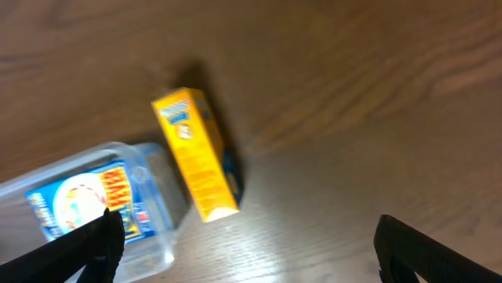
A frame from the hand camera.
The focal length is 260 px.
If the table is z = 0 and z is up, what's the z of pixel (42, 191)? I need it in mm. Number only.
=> 34
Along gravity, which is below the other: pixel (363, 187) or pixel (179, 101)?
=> pixel (363, 187)
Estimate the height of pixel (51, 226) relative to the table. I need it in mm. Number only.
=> 35
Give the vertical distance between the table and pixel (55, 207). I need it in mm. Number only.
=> 35
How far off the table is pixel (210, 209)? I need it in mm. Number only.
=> 58
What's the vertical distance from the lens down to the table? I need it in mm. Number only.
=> 317
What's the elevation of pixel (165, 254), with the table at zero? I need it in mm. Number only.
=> 87
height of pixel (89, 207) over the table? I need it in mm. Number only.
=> 34
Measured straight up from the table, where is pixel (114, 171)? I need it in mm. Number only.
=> 33
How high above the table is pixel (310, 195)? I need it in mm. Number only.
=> 0
